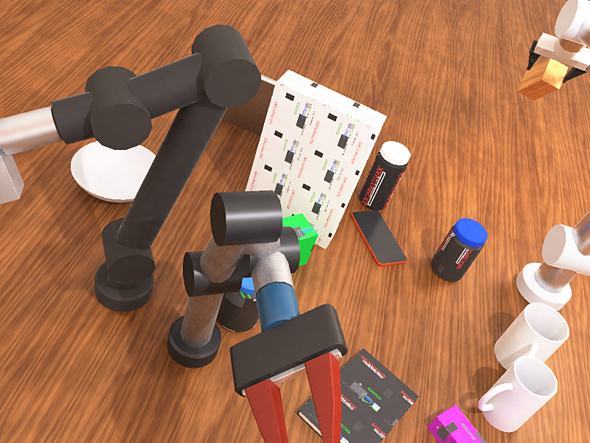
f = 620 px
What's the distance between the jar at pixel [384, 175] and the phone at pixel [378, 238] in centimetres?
12.7 cm or so.

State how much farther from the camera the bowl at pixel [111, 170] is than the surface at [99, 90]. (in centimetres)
Looks like 46.6 cm.

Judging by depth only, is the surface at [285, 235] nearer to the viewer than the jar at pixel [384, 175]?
yes

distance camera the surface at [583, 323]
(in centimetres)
124.8 cm from the camera.

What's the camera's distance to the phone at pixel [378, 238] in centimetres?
It's roughly 125.3 cm from the lens.

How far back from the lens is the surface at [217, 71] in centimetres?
Depth: 71.7 cm.

